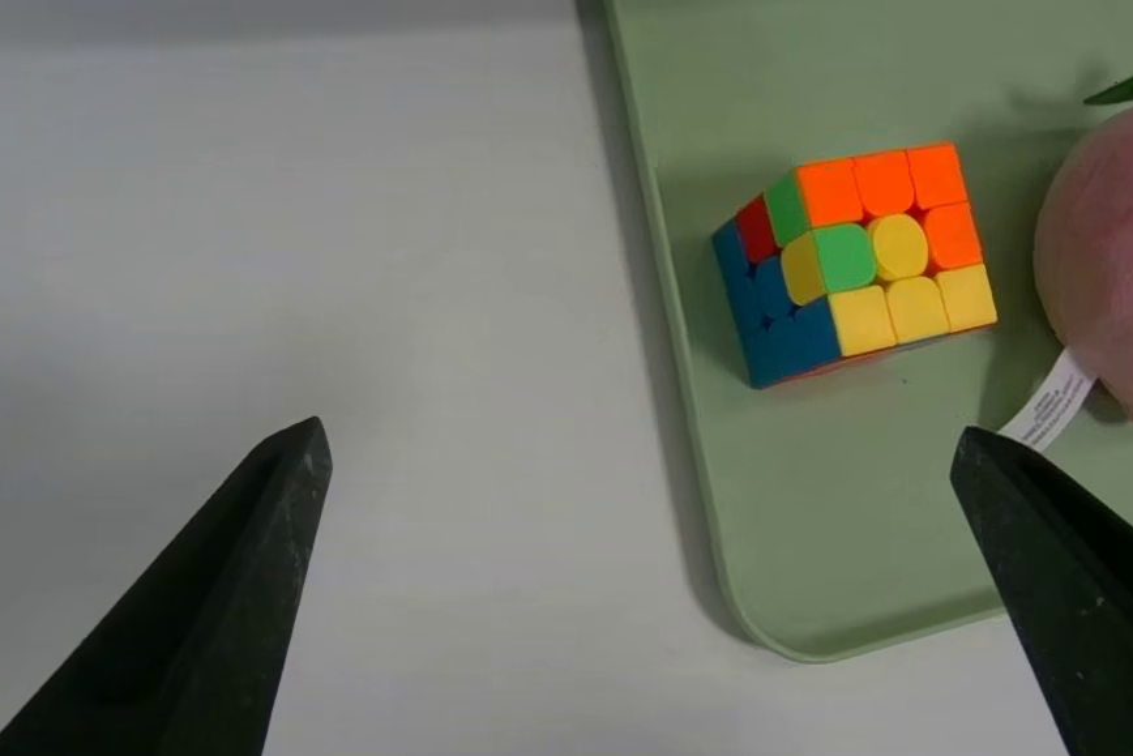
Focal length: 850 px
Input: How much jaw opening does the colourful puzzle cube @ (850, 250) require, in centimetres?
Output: 7.5 centimetres
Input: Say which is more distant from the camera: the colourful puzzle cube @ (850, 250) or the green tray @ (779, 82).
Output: The green tray
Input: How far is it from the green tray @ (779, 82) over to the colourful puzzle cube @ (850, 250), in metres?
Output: 0.098 metres
